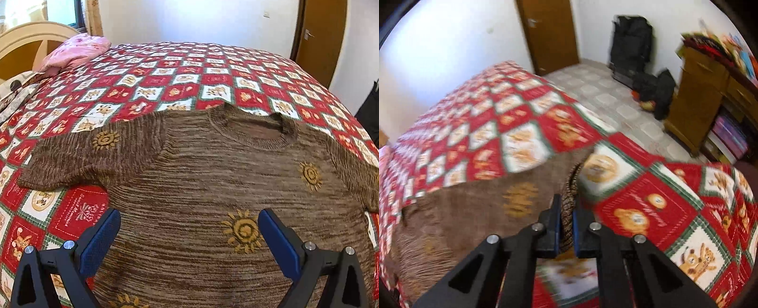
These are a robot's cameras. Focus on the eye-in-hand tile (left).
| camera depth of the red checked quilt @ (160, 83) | 0.484 m |
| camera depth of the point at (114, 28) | 1.632 m |
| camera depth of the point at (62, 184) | 0.202 m |
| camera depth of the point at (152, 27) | 1.683 m |
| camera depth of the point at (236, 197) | 0.201 m |
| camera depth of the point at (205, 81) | 0.469 m |
